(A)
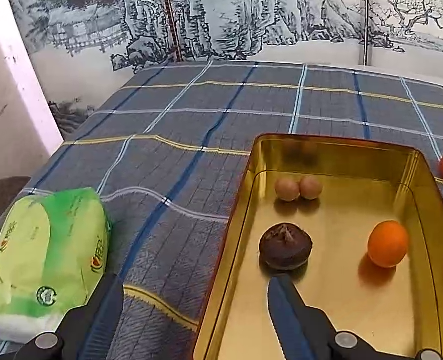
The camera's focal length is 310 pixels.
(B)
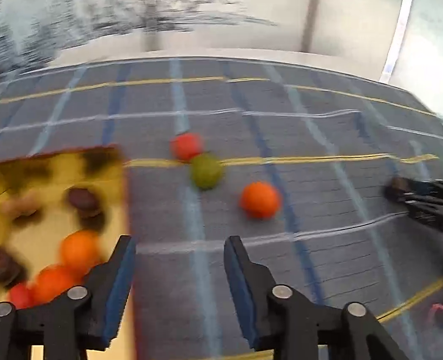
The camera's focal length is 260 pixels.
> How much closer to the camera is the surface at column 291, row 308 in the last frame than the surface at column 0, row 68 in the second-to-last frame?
0.696 m
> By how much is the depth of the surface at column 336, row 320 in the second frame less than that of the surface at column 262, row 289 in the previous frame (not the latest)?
0.157 m
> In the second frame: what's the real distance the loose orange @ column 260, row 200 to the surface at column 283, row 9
0.689 m
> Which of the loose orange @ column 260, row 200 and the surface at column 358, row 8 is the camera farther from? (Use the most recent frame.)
the surface at column 358, row 8
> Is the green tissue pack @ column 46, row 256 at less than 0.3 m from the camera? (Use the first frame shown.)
yes
